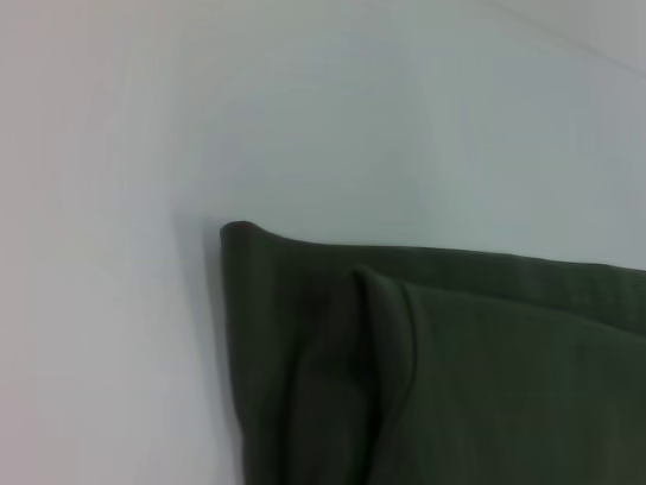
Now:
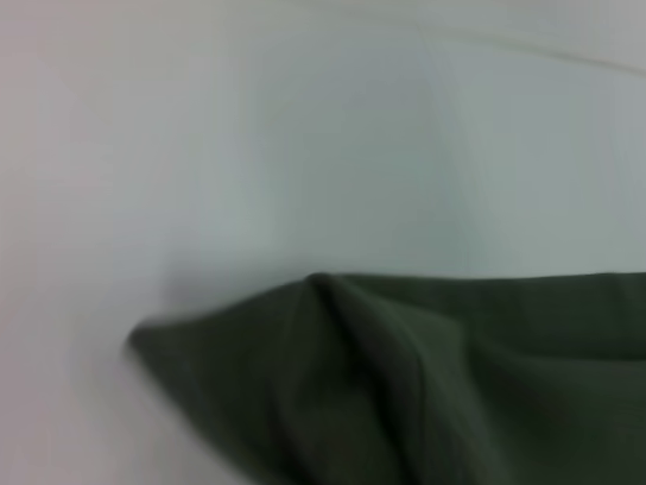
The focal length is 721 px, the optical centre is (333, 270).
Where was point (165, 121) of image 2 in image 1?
[156, 7]
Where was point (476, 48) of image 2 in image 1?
[488, 13]
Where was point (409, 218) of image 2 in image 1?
[412, 165]
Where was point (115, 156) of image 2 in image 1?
[94, 30]
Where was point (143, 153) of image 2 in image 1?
[126, 35]
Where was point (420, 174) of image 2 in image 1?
[427, 124]
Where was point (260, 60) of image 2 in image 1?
out of view
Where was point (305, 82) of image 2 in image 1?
[313, 4]
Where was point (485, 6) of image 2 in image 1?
out of view
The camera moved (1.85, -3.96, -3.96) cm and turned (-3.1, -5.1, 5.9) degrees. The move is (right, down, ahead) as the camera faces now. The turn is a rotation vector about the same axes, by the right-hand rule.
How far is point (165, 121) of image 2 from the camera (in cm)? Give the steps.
Same point in image 1: (156, 7)
Lens distortion: small
With the camera's turn undone = (156, 7) rotated by (3.1, 5.1, -5.9) degrees = (192, -16)
Shift in y = -16 - 121 = -137 px
Pixels from centre = -16 - 270 = -286 px
Depth = (focal length * move down - pixels from centre * move ahead) / shift = (721 * (-3.96) - (-286) * (-3.96)) / (-137) = (-2855.16 - 1132.56) / (-137) = -3987.72 / (-137) = 29.1 cm
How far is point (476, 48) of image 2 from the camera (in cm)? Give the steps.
Same point in image 1: (488, 13)
Lens distortion: small
With the camera's turn undone = (488, 13) rotated by (3.1, 5.1, -5.9) degrees = (530, -57)
Shift in y = -57 - 48 = -105 px
Pixels from centre = -57 - 270 = -327 px
Depth = (focal length * move down - pixels from centre * move ahead) / shift = (721 * (-3.96) - (-327) * (-3.96)) / (-105) = (-2855.16 - 1294.92) / (-105) = -4150.08 / (-105) = 39.5 cm
